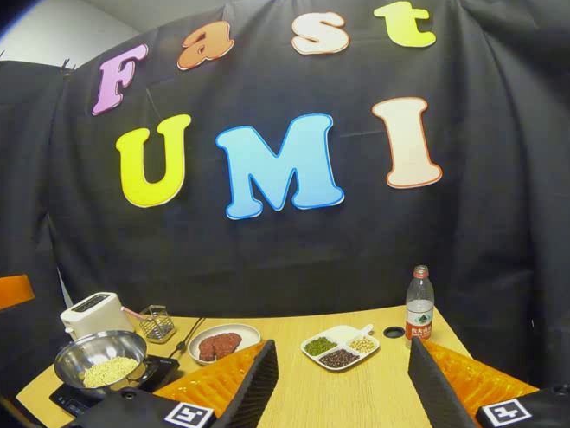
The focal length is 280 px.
Of the point at (477, 195) and the point at (226, 49), the one nearer the lens is the point at (477, 195).
In terms of distance to the camera, between the point at (152, 289) and the point at (379, 332) the larger belongs to the point at (152, 289).
The real-world distance between the point at (152, 289) and the point at (226, 49) is approximately 974 mm.
The direct distance between the point at (257, 302) and the point at (350, 152) works out to 597 mm.
By my estimate, the point at (453, 219) is 709 mm from the camera.
